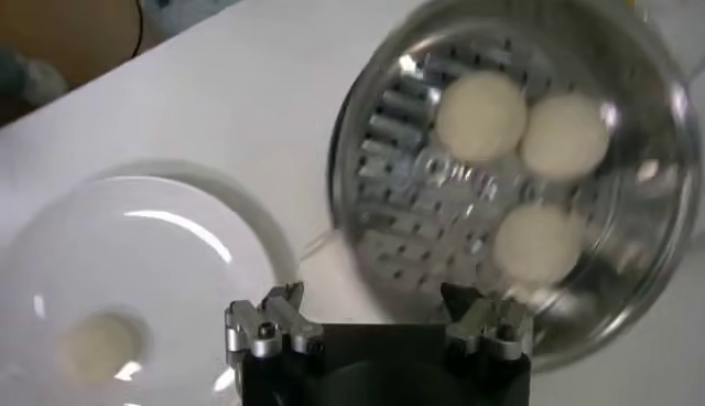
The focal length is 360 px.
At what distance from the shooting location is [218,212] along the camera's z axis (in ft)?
1.371

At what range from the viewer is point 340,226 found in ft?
0.916

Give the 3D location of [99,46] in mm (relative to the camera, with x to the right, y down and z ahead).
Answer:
(-752, -461, 1046)

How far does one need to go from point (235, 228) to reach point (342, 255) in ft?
0.661

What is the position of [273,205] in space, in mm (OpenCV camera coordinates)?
(-104, 1, 451)

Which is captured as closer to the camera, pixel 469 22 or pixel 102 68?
pixel 469 22

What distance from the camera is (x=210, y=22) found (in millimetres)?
424

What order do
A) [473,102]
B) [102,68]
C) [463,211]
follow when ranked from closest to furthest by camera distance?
[473,102] < [463,211] < [102,68]

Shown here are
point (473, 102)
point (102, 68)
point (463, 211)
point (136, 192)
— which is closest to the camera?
point (473, 102)

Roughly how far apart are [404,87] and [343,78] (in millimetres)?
157

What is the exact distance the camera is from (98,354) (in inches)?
15.62

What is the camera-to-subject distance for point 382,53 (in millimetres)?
244

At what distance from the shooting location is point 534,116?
0.315m

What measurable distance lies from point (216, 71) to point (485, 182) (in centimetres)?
33.2

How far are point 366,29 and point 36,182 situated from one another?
427 millimetres

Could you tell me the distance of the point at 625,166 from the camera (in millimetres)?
341

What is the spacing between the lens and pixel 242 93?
435 millimetres

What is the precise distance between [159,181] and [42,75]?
0.981 metres

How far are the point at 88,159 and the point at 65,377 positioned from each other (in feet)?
0.839

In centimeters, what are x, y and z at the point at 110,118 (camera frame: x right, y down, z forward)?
(-28.6, -10.0, 41.5)

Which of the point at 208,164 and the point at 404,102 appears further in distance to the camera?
the point at 208,164

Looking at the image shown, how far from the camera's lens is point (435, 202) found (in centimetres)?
33.1

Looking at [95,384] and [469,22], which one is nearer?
[469,22]
